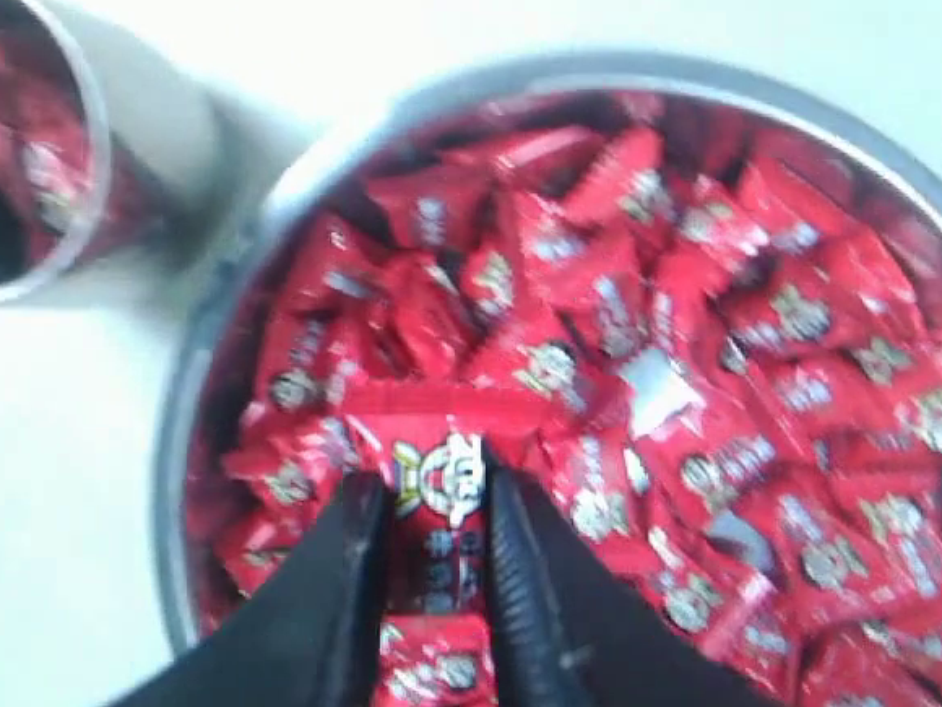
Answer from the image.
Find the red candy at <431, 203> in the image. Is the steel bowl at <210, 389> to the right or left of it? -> left
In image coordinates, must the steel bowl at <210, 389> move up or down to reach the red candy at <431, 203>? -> up
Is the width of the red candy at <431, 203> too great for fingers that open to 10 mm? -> yes
